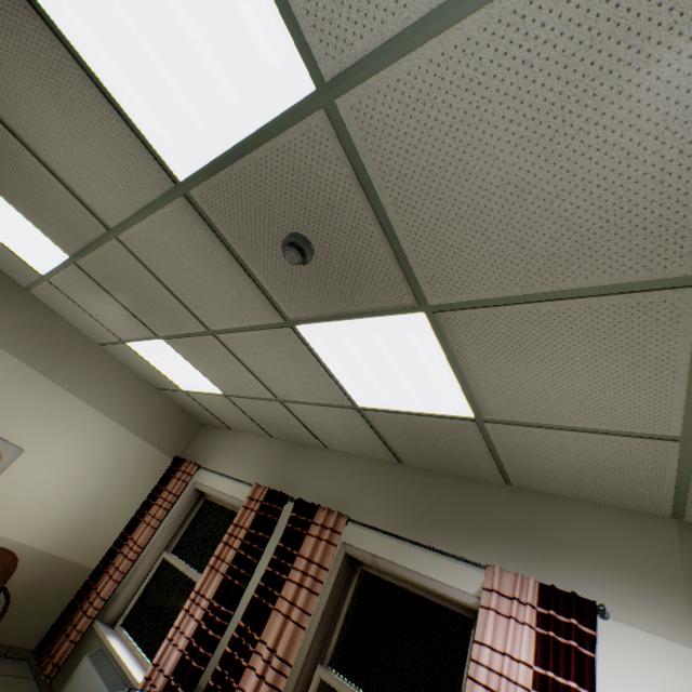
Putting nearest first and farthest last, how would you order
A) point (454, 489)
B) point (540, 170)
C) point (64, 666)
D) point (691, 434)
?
point (540, 170) → point (691, 434) → point (454, 489) → point (64, 666)

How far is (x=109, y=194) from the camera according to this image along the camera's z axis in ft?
6.91

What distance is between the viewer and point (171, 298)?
111 inches

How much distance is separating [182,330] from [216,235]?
1.54 metres

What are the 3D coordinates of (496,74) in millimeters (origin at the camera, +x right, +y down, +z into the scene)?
(419, -756, 961)

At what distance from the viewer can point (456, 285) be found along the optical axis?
5.12ft

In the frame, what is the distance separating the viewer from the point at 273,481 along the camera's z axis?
4.21m

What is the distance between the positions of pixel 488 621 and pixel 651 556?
111 cm

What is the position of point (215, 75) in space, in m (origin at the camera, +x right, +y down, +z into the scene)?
(-0.49, -1.01, 1.29)

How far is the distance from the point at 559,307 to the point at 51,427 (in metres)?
5.60

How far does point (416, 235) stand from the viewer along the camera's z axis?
4.75ft

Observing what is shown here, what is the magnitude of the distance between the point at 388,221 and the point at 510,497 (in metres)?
2.50

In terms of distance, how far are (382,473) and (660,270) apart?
115 inches

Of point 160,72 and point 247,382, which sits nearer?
point 160,72

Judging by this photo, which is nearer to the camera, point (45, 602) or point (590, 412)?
point (590, 412)

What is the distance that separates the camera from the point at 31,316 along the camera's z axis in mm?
4266

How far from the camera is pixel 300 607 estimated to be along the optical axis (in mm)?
2838

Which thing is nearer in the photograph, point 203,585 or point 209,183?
point 209,183

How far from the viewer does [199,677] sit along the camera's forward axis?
9.59 ft

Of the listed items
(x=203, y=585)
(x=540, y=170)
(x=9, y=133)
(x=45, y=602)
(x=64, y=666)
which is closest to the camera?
(x=540, y=170)

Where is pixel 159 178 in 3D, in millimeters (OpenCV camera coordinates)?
(-985, -883, 1828)

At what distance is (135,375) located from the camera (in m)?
5.15

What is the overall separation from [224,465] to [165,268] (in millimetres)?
3284
